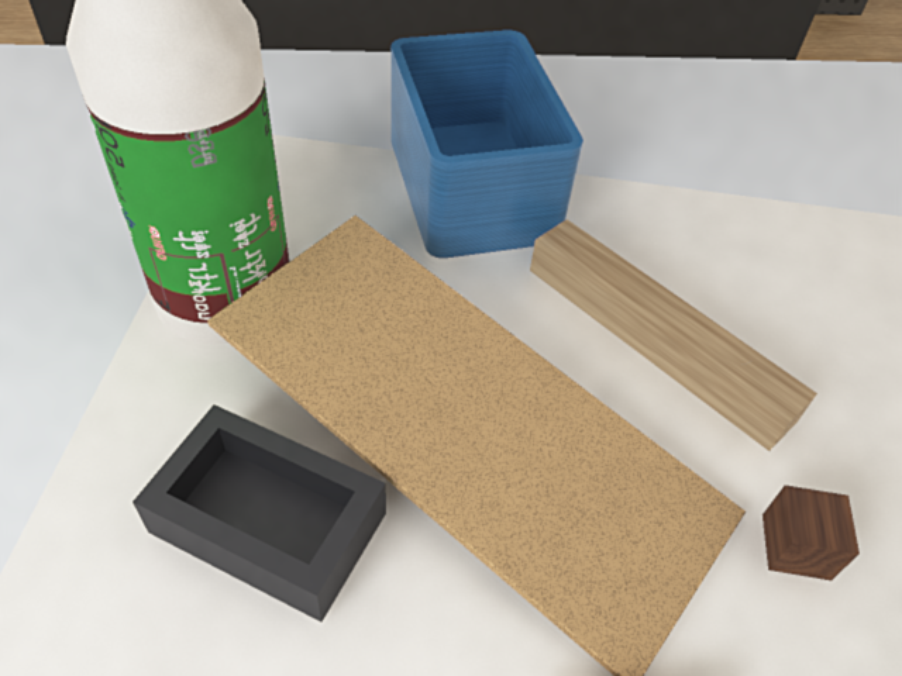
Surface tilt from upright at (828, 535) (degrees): 90 degrees
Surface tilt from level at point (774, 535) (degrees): 90 degrees
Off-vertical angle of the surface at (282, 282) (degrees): 82 degrees
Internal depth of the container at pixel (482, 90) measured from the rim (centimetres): 6 cm
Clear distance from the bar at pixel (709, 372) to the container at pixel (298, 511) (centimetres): 15 cm
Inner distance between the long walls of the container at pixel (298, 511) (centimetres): 3 cm
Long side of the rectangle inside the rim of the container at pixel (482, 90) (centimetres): 10 cm
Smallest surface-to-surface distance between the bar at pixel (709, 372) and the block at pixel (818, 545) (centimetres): 3 cm
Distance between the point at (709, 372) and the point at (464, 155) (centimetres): 15 cm
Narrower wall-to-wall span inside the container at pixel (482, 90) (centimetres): 7 cm
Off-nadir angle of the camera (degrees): 40 degrees
